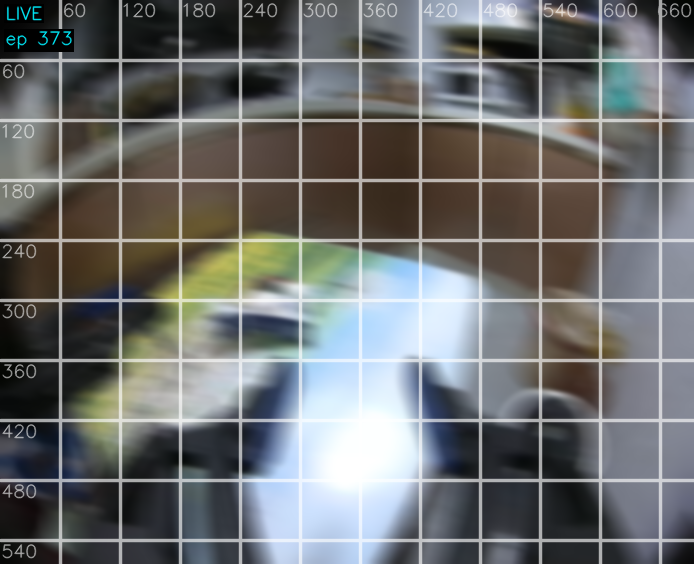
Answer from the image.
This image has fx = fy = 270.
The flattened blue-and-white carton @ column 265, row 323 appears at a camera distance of 34.0 centimeters.
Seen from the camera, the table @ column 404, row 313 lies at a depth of 39.9 centimeters.
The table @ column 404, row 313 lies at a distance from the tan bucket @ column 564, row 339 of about 55.0 centimeters.
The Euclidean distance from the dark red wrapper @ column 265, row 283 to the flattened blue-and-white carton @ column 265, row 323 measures 12.9 centimeters.
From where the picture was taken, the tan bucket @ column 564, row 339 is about 56.9 centimeters away.
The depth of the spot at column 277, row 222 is 77.5 centimeters.
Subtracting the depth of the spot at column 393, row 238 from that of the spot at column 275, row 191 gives -55.1 centimeters.
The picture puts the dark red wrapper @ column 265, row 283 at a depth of 44.9 centimeters.
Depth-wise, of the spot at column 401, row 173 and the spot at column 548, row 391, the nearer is the spot at column 548, row 391.
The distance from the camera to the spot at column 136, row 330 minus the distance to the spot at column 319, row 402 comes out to -14.8 centimeters.
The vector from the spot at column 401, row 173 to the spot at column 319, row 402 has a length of 109.8 centimeters.
